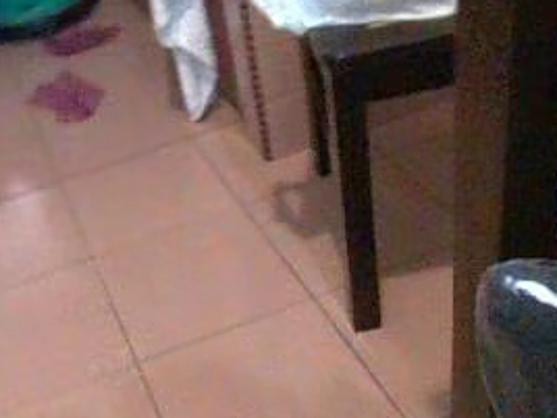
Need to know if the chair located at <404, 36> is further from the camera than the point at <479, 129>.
yes

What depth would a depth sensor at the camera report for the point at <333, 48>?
97.4 cm

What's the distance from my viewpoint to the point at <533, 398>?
9.6 cm

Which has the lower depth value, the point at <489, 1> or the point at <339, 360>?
the point at <489, 1>

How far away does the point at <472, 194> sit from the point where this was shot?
71.2 cm

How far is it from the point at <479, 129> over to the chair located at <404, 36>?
33.8 cm

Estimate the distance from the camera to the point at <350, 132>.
100.8 cm

